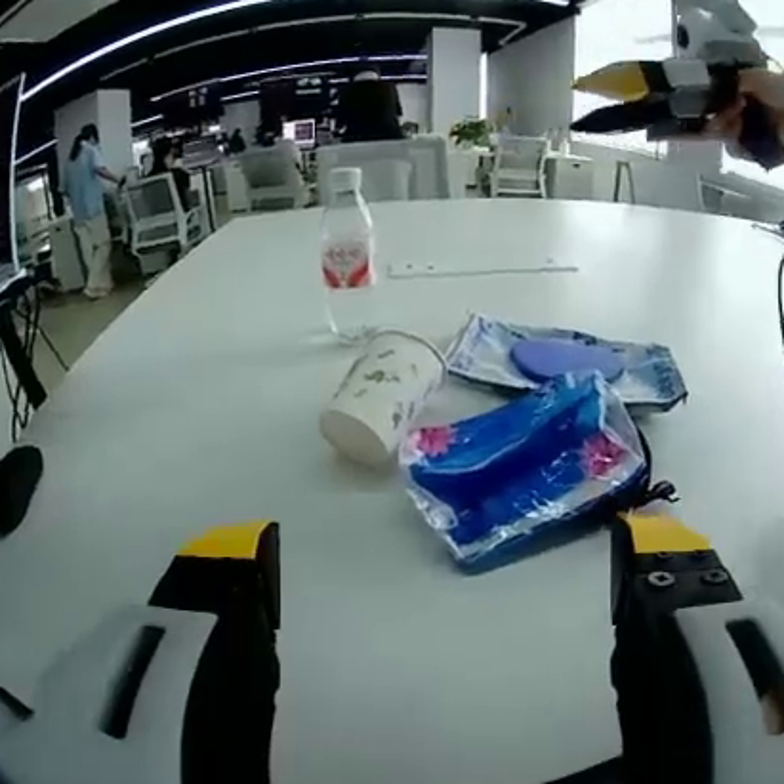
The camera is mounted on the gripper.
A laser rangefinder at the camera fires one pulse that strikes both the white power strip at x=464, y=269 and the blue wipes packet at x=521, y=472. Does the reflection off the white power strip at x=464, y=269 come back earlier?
no
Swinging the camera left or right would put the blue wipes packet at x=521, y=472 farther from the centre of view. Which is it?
left
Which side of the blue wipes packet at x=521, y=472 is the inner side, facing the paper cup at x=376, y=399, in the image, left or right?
left
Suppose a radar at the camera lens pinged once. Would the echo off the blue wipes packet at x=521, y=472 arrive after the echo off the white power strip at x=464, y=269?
no
